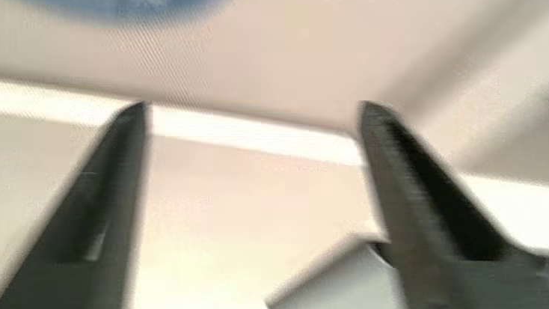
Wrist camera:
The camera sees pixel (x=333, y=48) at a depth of 21.9 cm.
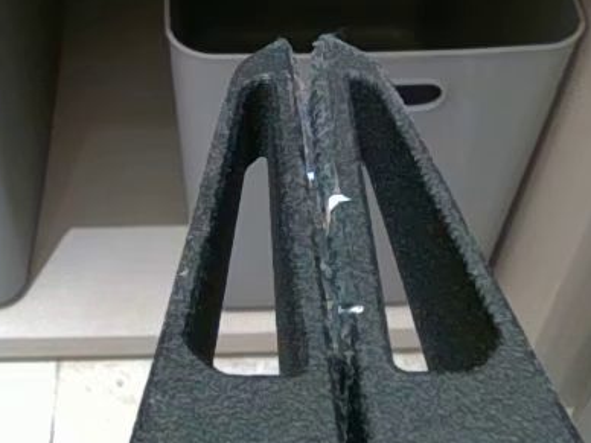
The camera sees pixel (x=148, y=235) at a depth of 87.5 cm.
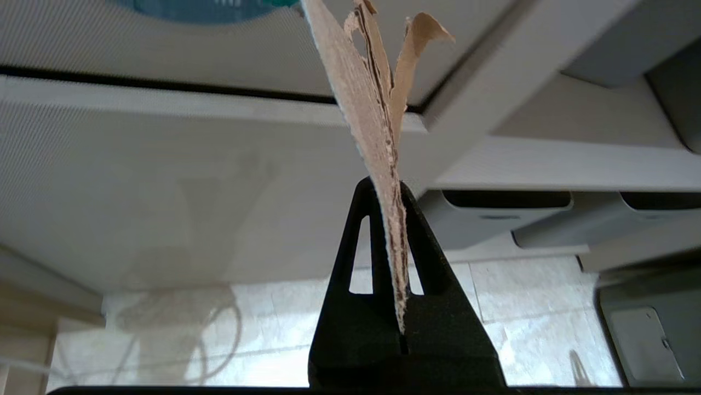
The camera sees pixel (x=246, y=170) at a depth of 27.3 cm.
